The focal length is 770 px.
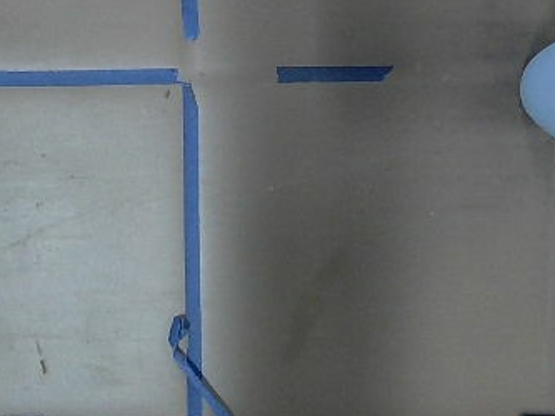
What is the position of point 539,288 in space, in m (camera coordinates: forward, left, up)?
(0.532, -0.174, -0.053)

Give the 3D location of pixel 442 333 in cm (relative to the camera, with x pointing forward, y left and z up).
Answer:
(53.4, -11.0, -8.4)

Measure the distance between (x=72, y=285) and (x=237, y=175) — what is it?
0.132 metres

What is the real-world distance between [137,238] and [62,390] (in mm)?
118

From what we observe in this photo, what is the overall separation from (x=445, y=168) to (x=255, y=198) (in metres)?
0.125

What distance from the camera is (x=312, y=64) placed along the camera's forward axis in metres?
0.491

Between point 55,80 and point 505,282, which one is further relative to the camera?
point 505,282

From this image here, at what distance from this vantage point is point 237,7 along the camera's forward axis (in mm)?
481

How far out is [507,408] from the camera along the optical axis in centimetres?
54.9

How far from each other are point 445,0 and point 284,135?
0.438 ft

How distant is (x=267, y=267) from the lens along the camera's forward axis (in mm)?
517

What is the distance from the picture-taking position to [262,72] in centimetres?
49.0

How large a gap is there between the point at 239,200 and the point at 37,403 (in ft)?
0.643

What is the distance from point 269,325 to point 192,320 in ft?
0.169

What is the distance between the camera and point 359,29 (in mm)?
488

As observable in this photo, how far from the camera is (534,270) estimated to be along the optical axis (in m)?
0.529

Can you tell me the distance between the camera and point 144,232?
1.663 feet

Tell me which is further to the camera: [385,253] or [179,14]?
[385,253]

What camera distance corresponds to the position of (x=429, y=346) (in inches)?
21.09

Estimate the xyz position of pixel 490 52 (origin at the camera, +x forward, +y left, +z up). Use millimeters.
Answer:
(497, -136, 100)

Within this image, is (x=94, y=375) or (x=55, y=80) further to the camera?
(x=94, y=375)
